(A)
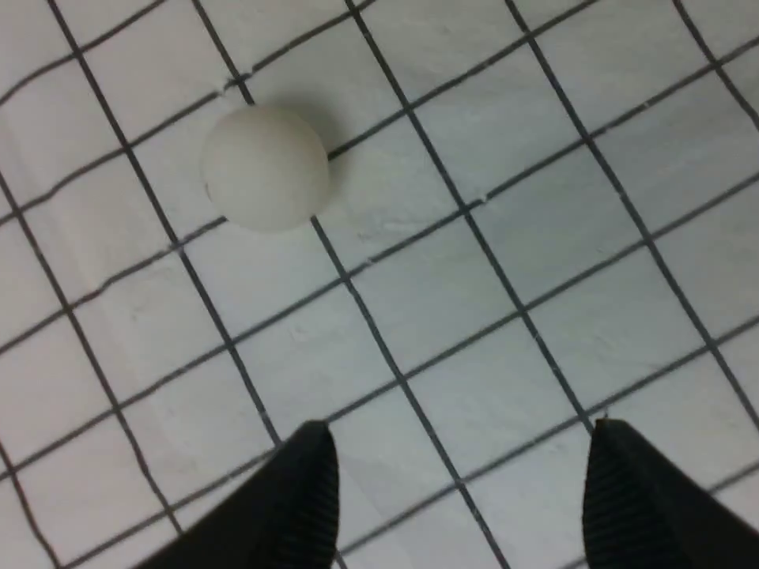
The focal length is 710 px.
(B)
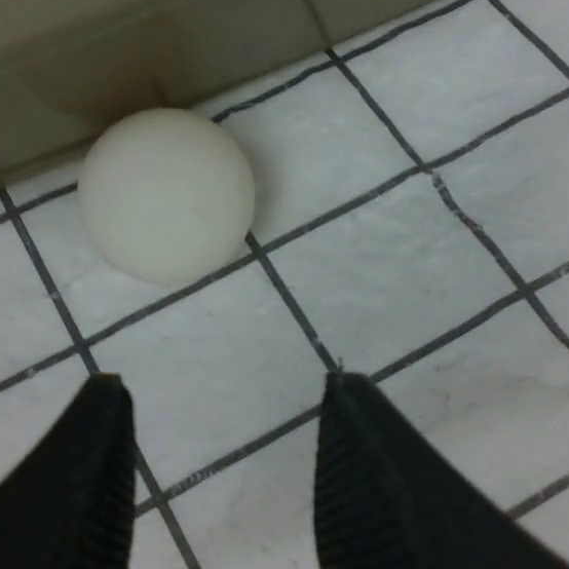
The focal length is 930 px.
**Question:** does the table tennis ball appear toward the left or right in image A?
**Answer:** left

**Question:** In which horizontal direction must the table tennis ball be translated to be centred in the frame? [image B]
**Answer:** right

